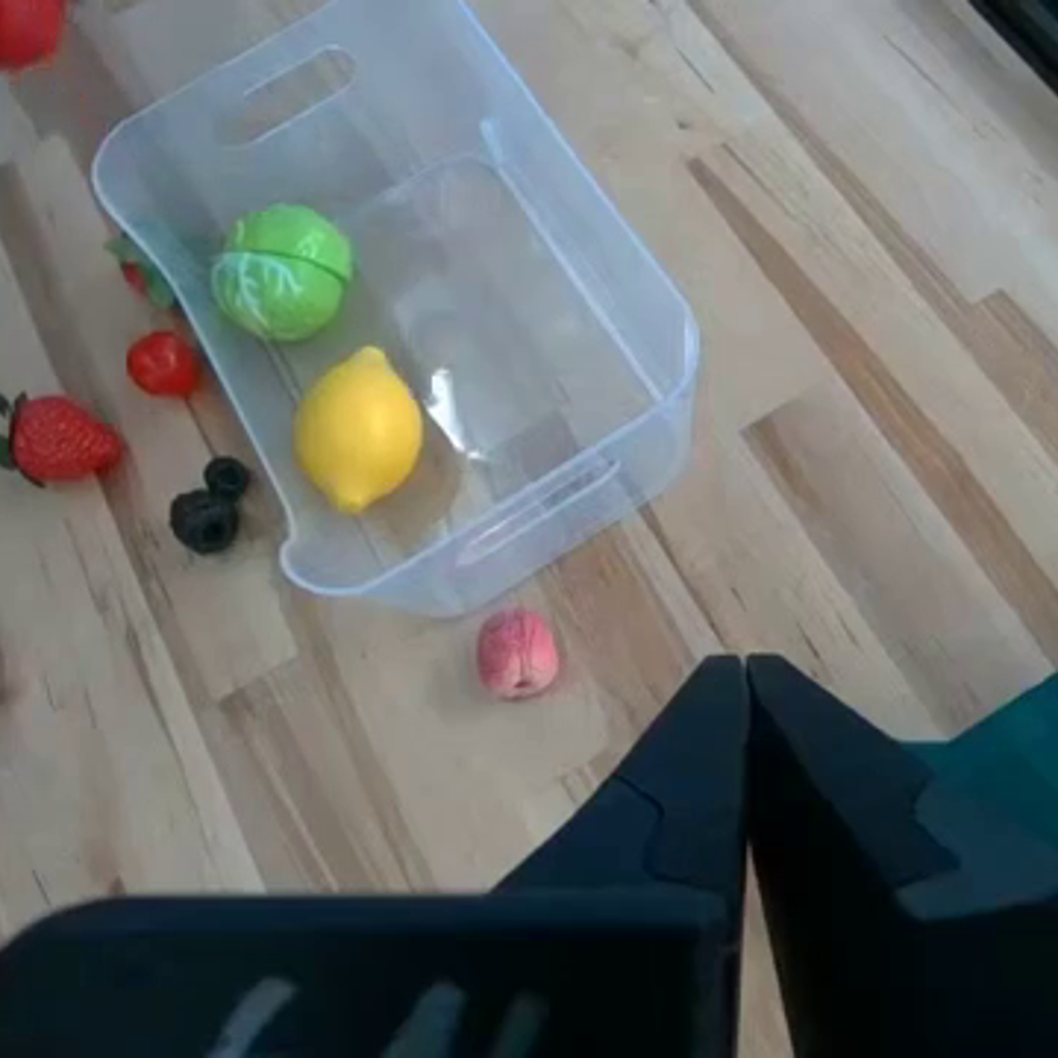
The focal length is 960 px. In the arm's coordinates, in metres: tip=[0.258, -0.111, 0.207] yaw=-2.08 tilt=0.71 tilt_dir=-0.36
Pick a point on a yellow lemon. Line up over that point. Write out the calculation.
Yellow lemon: pixel (357, 433)
Spot straight below the gripper: (770, 810)
Gap right in the image ~ -0.140 m
Gap up in the image ~ 0.126 m
Image right, in the arm's axes = (cos(yaw), sin(yaw)) = (cos(-2.08), sin(-2.08)) = (-0.487, -0.873)
Image up, in the arm's axes = (-sin(yaw), cos(yaw)) = (0.873, -0.487)
Move = gap right * image right + gap up * image up = -0.140 * (-0.487, -0.873) + 0.126 * (0.873, -0.487) = (0.178, 0.061) m
Goal = tip + move = (0.258, -0.111) + (0.178, 0.061) = (0.436, -0.050) m
Length of the move = sqrt(0.178**2 + 0.061**2) = 0.188 m
Lined up before moving (within 0.02 m)? 0.188 >= 0.02, so no
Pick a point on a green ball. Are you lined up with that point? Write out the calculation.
Green ball: pixel (280, 271)
Spot straight below the gripper: (770, 810)
Gap right in the image ~ -0.178 m
Gap up in the image ~ 0.193 m
Image right, in the arm's axes = (cos(yaw), sin(yaw)) = (cos(-2.08), sin(-2.08)) = (-0.487, -0.873)
Image up, in the arm's axes = (-sin(yaw), cos(yaw)) = (0.873, -0.487)
Move = gap right * image right + gap up * image up = -0.178 * (-0.487, -0.873) + 0.193 * (0.873, -0.487) = (0.255, 0.061) m
Goal = tip + move = (0.258, -0.111) + (0.255, 0.061) = (0.513, -0.050) m
Length of the move = sqrt(0.255**2 + 0.061**2) = 0.262 m
Lined up (within 0.02 m)? 0.262 >= 0.02, so no
